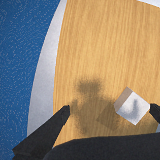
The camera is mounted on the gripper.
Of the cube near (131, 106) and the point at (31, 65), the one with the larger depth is the point at (31, 65).
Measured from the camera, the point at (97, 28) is 21.6 cm away.
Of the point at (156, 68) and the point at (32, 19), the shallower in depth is the point at (156, 68).
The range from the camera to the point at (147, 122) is 22.5 cm.
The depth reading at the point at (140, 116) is 18.1 cm.
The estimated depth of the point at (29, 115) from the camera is 27.1 cm.
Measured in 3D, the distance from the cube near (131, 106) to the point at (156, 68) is 10.0 cm.
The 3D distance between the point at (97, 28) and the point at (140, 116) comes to 17.9 cm.
